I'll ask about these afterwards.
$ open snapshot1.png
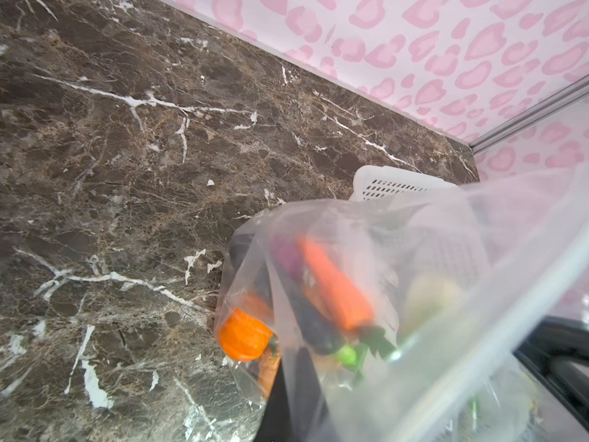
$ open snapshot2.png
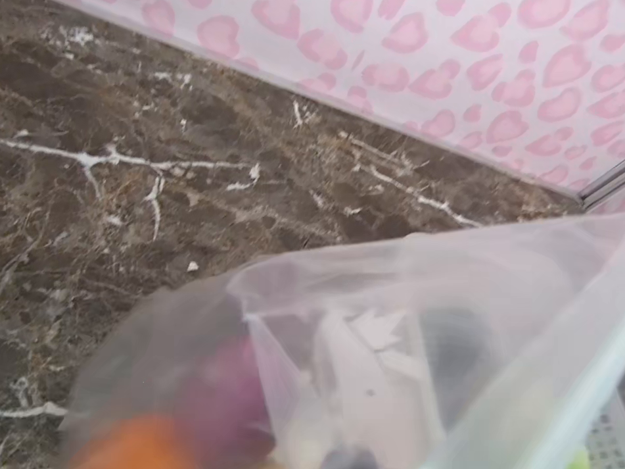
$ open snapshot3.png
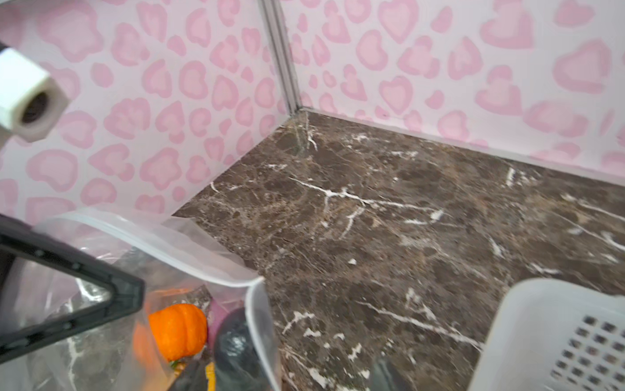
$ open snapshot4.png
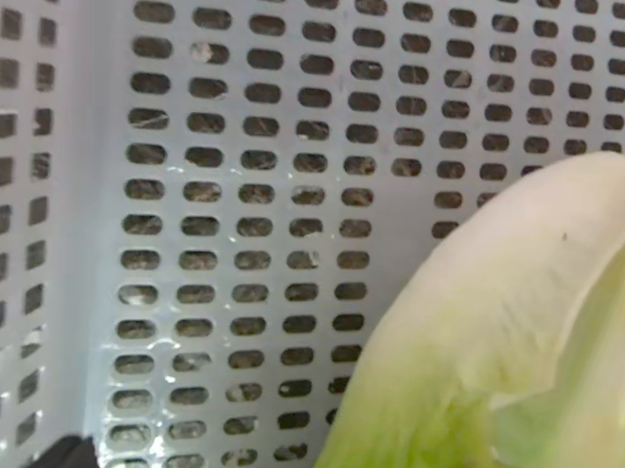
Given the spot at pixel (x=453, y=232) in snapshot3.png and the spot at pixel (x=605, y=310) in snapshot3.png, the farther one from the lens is the spot at pixel (x=453, y=232) in snapshot3.png.
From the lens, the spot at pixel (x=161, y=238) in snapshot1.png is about 30.4 centimetres away.
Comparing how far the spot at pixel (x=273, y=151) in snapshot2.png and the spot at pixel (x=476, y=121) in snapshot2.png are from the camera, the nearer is the spot at pixel (x=273, y=151) in snapshot2.png.
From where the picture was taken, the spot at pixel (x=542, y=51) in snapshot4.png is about 19.3 centimetres away.
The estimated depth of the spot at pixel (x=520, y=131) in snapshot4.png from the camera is 19.7 centimetres.
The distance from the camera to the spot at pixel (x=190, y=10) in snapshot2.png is 58.3 centimetres.
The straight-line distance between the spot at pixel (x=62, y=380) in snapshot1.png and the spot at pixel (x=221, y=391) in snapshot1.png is 15.1 centimetres.
